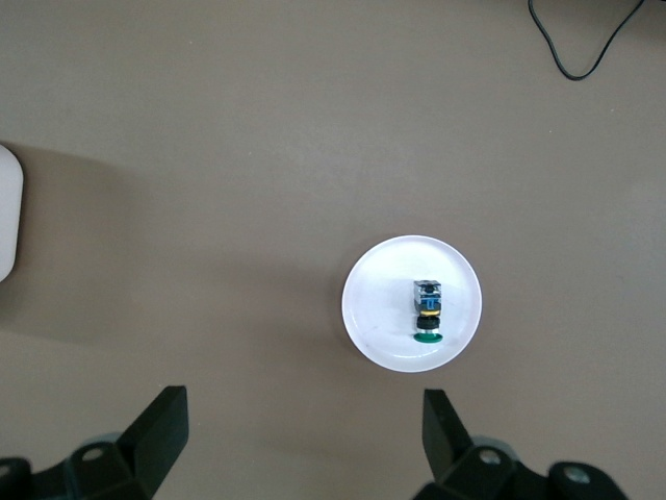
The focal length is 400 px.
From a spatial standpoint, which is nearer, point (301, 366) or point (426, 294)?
point (426, 294)

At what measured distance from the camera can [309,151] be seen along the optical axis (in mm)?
534

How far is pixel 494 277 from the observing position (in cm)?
54.5

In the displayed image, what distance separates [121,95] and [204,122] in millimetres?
117

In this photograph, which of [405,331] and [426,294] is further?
[405,331]

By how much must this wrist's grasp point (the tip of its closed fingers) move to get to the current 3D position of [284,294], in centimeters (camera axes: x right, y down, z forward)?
(-5.9, -0.1, 38.9)

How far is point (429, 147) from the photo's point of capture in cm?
53.0

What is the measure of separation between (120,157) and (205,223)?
144mm

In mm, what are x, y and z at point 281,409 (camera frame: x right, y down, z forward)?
(-77, 224, 569)

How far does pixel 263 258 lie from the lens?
0.549 metres

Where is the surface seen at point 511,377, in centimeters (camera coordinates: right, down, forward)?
(24.5, 17.6, 55.8)

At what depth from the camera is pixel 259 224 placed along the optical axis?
544 mm

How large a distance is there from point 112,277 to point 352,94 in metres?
0.411

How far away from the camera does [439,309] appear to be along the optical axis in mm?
515

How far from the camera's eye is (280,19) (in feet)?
1.698

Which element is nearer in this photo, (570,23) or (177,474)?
(570,23)

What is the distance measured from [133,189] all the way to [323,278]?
0.284 m

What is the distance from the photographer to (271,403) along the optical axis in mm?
569

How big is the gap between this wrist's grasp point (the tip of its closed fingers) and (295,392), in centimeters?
42.8

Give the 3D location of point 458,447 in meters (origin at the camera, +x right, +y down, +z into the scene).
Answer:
(0.035, 0.055, 0.113)

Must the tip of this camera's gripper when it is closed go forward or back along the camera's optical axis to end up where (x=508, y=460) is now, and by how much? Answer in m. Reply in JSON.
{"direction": "back", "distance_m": 0.060}

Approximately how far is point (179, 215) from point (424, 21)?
0.410 m

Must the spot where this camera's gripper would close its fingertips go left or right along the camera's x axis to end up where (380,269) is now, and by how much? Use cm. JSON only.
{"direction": "right", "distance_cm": 7.1}

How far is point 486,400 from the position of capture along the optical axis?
56.2cm

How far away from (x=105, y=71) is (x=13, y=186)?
0.636ft
